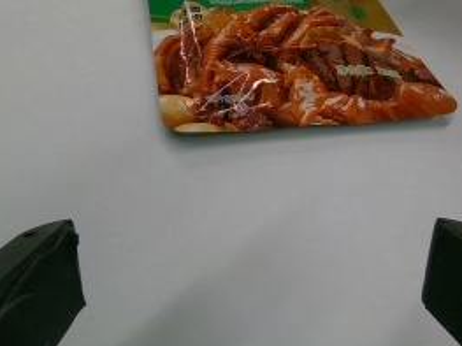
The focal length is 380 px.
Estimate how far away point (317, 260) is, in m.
0.166
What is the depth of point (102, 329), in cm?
14.4
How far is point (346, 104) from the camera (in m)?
0.205
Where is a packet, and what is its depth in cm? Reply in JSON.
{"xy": [287, 64], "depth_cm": 21.2}
